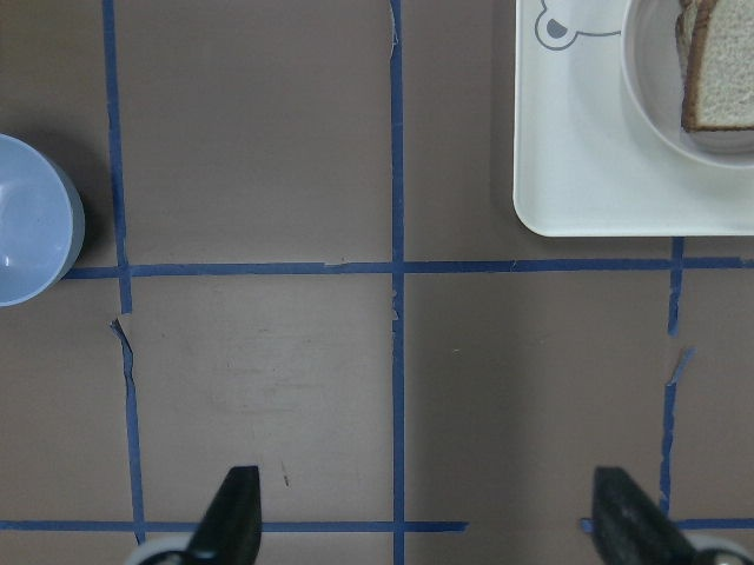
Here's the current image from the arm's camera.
**Question:** After a 55 cm push forward along its pointing axis, is the end effector still shy of the bread at (713,28)?
**Answer:** No

**Question:** Does reaching the bread at (713,28) mean moving the hand left or right?
**Answer:** right

**Question:** Going by the picture from the wrist, should the gripper shift up or shift down to point at the bread at (713,28)?
**Answer:** up

